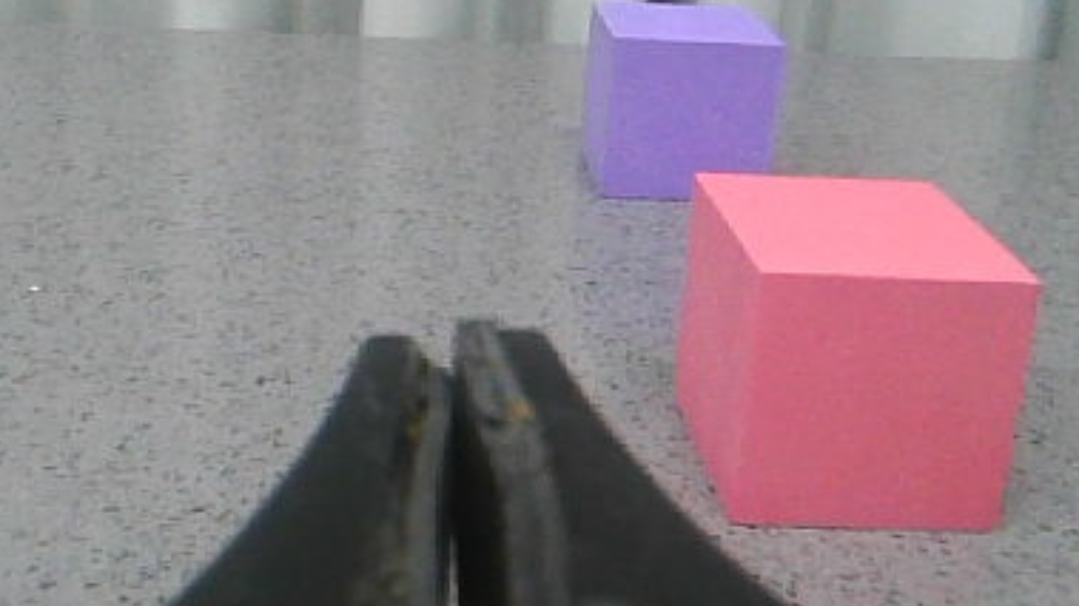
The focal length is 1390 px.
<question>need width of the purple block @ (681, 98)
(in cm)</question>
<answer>7.2cm</answer>
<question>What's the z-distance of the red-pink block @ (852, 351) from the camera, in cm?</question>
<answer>29.7cm</answer>
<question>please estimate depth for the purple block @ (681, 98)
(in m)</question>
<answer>0.495m</answer>
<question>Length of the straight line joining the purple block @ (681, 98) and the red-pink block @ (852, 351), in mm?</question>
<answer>205mm</answer>
